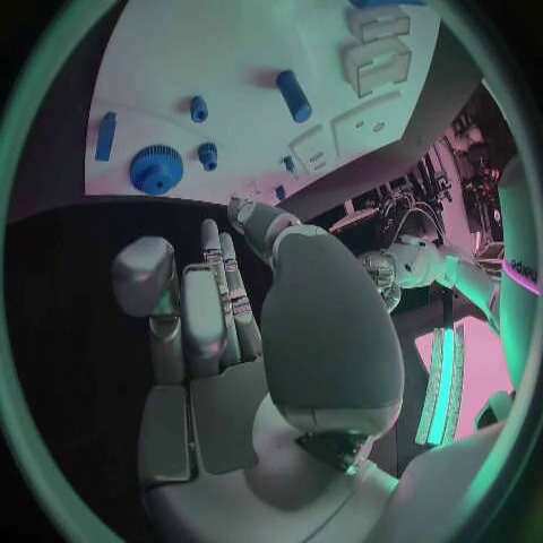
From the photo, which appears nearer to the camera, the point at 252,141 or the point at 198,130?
the point at 198,130

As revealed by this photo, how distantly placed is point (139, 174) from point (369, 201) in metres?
1.748

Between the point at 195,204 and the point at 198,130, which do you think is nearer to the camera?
the point at 198,130

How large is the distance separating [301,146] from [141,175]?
0.655 feet

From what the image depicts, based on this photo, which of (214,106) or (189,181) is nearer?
(214,106)

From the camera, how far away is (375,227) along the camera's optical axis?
1.802 m

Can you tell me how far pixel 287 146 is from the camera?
18.9 centimetres

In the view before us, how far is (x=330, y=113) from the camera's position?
144 mm

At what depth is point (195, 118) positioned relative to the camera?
8.1cm

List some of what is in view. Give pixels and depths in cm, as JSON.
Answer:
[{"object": "gear", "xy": [156, 169], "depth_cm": 11.5}]

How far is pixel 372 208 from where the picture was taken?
4.139ft

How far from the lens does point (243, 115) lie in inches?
4.51

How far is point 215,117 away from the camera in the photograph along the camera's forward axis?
10.4cm

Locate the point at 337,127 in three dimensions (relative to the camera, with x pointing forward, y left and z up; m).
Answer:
(0.158, -0.094, 0.156)

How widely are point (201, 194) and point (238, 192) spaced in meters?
0.069

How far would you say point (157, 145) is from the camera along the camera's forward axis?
10.3cm

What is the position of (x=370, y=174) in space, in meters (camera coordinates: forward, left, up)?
(0.381, -0.324, 0.244)

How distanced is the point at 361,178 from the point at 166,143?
0.499 meters
